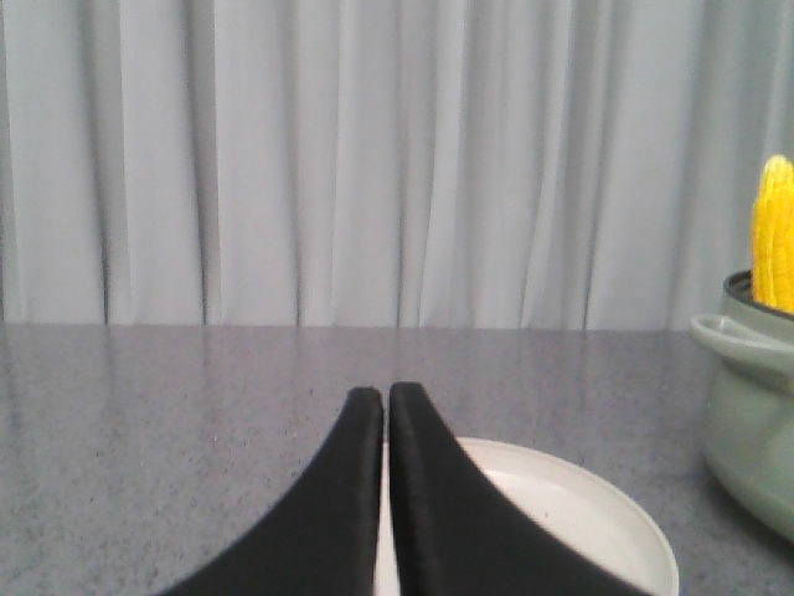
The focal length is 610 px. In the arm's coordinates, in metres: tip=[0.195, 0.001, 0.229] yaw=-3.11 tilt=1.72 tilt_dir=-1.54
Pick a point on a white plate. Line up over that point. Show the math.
White plate: at (575, 503)
Where the gripper would land: below the picture
Gap right in the picture: about 0.118 m
Gap up in the picture: about 0.210 m
Picture right, in the arm's axes = (cos(yaw), sin(yaw)) = (cos(-3.11), sin(-3.11)) = (-1.000, -0.032)
Picture up, in the arm's axes = (-sin(yaw), cos(yaw)) = (0.032, -1.000)
Move = gap right * picture right + gap up * picture up = 0.118 * (-1.000, -0.032) + 0.210 * (0.032, -1.000) = (-0.111, -0.214) m
Goal = tip + move = (0.195, 0.001) + (-0.111, -0.214) = (0.084, -0.213) m
Distance to move = sqrt((-0.111)^2 + (-0.214)^2) = 0.241 m
Lined up to begin with (within 0.02 m)? 0.241 >= 0.02, so no
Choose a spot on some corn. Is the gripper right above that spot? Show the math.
Corn: at (773, 211)
Where the gripper would land: below the picture
Gap right in the picture: about 0.258 m
Gap up in the picture: about 0.289 m
Picture right, in the arm's axes = (cos(yaw), sin(yaw)) = (cos(-3.11), sin(-3.11)) = (-1.000, -0.032)
Picture up, in the arm's axes = (-sin(yaw), cos(yaw)) = (0.032, -1.000)
Move = gap right * picture right + gap up * picture up = 0.258 * (-1.000, -0.032) + 0.289 * (0.032, -1.000) = (-0.249, -0.297) m
Goal = tip + move = (0.195, 0.001) + (-0.249, -0.297) = (-0.054, -0.296) m
Distance to move = sqrt((-0.249)^2 + (-0.297)^2) = 0.388 m
Lined up (within 0.02 m)? 0.388 >= 0.02, so no
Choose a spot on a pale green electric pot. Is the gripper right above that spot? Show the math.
Pale green electric pot: at (751, 400)
Where the gripper would land: below the picture
Gap right in the picture: about 0.210 m
Gap up in the picture: about 0.207 m
Picture right, in the arm's axes = (cos(yaw), sin(yaw)) = (cos(-3.11), sin(-3.11)) = (-1.000, -0.032)
Picture up, in the arm's axes = (-sin(yaw), cos(yaw)) = (0.032, -1.000)
Move = gap right * picture right + gap up * picture up = 0.210 * (-1.000, -0.032) + 0.207 * (0.032, -1.000) = (-0.203, -0.214) m
Goal = tip + move = (0.195, 0.001) + (-0.203, -0.214) = (-0.008, -0.213) m
Distance to move = sqrt((-0.203)^2 + (-0.214)^2) = 0.295 m
Lined up (within 0.02 m)? 0.295 >= 0.02, so no
